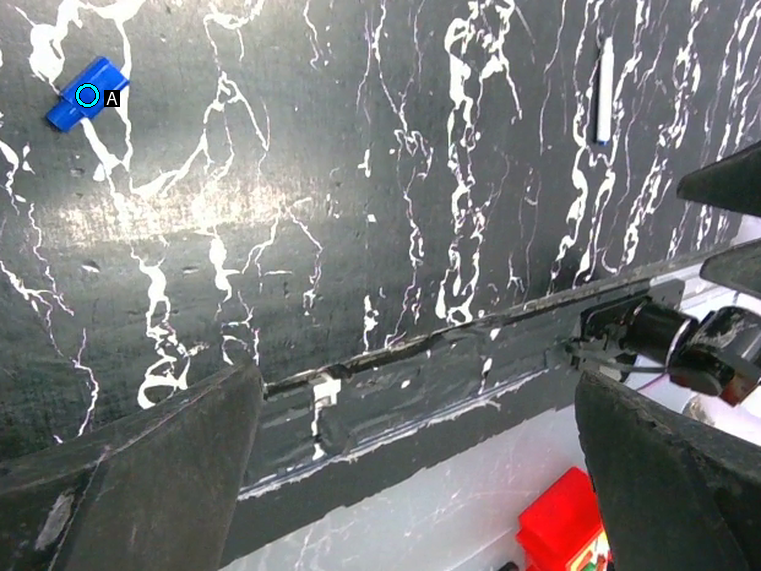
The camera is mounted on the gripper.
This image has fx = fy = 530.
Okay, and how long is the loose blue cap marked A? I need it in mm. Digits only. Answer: 35
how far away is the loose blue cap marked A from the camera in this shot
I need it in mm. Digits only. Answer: 214
